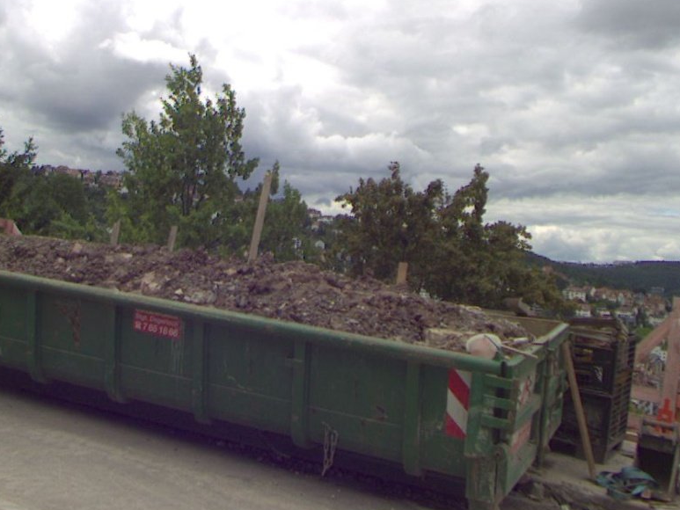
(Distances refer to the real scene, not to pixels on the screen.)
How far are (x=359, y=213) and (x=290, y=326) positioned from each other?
13.2 meters

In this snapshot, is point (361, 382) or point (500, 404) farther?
point (361, 382)

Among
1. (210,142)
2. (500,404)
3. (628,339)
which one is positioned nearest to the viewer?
(500,404)

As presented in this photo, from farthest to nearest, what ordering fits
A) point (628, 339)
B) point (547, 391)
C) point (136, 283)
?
point (628, 339) → point (136, 283) → point (547, 391)

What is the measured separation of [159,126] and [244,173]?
2.55 meters

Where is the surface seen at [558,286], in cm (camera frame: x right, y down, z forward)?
(416, 57, 1754)

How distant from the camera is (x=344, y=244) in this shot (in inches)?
716

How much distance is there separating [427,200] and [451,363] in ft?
39.1

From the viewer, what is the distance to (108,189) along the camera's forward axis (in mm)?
20799

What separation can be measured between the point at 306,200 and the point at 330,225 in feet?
6.11

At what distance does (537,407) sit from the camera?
5.66m

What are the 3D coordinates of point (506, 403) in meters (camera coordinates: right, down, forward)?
(0.91, 0.79, 5.02)

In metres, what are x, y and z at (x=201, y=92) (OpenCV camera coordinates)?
(-3.38, -3.83, 20.92)

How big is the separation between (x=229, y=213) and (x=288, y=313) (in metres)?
13.9

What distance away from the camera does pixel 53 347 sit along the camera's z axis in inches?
251

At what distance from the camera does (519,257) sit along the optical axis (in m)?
18.4

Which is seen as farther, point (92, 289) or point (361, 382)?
point (92, 289)

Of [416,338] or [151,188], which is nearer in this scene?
[416,338]

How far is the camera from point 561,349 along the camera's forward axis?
22.9 ft

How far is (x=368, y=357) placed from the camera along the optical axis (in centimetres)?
538

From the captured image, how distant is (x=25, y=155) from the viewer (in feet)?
106

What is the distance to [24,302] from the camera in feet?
21.4

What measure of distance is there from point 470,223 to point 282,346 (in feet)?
38.7
